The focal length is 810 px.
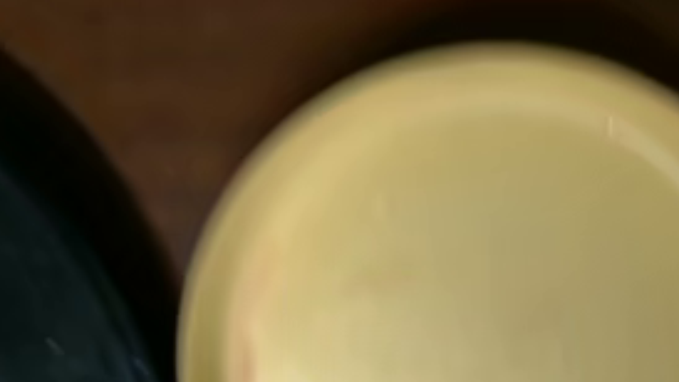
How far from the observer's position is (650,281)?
0.803 ft

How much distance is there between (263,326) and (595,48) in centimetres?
13.9

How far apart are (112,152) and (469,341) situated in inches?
5.28

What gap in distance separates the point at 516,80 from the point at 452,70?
1.9cm

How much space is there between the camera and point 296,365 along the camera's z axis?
262 mm

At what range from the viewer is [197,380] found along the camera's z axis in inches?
9.97

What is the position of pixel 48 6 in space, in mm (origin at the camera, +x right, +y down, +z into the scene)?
(-98, -62, 279)

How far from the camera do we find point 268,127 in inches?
10.58

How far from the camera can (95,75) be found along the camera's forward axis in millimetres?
277

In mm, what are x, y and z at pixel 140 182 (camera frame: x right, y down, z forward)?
(-66, -3, 275)

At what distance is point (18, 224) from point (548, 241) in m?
0.173

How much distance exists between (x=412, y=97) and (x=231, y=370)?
10.5cm

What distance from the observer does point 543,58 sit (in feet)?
0.751

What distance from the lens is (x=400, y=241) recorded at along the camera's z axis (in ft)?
0.839

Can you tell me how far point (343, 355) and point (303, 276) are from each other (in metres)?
0.029

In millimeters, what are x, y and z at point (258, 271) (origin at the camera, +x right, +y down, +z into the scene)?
(-25, 26, 258)

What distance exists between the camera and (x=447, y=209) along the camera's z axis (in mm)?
252

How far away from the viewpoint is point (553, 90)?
234 mm
